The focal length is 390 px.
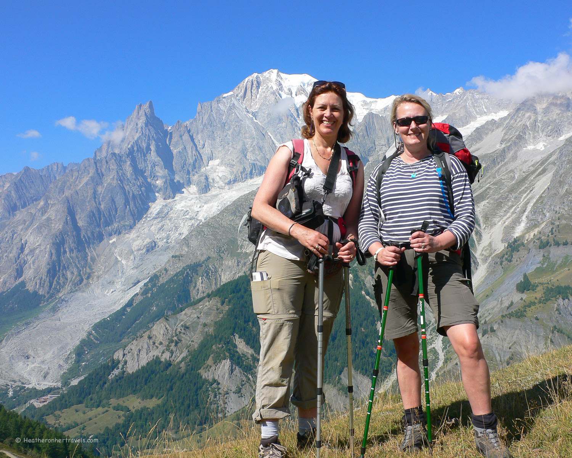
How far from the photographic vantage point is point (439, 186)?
16.6ft

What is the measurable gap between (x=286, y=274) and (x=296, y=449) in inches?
94.2

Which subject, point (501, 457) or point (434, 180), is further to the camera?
point (434, 180)

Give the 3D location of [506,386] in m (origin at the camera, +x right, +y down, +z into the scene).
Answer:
(4.03, 2.86, 7.17)

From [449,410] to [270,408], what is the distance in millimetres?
3283

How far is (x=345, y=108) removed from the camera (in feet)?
18.2

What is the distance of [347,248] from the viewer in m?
5.09

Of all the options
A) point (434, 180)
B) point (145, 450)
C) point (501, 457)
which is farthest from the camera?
point (145, 450)

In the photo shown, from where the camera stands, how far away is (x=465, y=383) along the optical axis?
455cm

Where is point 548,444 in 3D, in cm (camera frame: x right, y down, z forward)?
(290, 238, 435)

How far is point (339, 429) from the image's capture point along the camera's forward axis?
648 cm

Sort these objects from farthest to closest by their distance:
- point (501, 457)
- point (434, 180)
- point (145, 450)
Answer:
point (145, 450)
point (434, 180)
point (501, 457)

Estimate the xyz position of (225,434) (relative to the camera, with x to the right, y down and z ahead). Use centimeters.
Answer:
(-108, 369, 708)

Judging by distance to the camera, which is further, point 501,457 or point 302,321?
point 302,321

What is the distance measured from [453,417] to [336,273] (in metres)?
2.86

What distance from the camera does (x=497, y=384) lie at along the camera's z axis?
7449 mm

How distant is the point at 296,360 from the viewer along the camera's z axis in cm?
534

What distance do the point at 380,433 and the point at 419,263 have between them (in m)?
2.85

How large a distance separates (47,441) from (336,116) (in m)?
75.7

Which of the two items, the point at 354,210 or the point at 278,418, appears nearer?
the point at 278,418

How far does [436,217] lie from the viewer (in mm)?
4992

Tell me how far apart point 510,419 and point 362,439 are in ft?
6.76

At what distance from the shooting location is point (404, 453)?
4672 millimetres
